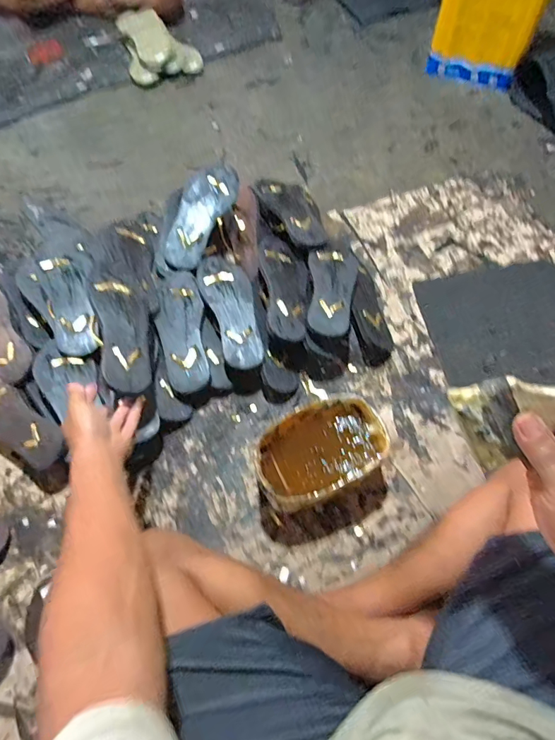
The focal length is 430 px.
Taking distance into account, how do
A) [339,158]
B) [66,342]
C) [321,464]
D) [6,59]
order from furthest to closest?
[6,59] → [339,158] → [66,342] → [321,464]

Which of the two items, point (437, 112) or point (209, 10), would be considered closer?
point (437, 112)

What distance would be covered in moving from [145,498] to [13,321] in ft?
1.335

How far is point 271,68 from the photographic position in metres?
1.227

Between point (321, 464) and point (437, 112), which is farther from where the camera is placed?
point (437, 112)

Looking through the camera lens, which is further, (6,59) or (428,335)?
(6,59)

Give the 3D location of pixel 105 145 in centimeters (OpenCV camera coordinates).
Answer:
(-43.8, -57.2, 109.1)

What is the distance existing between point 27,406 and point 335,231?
0.684 meters

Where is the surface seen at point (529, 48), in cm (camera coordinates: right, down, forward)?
(62.3, -79.6, 105.8)

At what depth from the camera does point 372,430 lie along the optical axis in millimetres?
649

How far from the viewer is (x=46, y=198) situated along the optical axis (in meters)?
1.007

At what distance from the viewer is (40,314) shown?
773 millimetres

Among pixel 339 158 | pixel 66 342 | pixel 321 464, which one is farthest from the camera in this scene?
pixel 339 158

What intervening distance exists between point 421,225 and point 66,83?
1.082m

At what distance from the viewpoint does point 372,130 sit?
1092mm

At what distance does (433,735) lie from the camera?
1.256ft

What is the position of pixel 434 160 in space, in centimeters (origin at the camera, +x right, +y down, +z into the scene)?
(37.8, -50.4, 103.0)

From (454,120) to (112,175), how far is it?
87.3cm

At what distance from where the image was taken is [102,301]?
0.655 m

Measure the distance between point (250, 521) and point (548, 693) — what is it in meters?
0.406

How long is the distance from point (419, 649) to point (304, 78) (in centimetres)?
133.7

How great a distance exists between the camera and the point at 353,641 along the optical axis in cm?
50.3

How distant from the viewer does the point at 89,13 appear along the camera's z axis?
4.299 ft
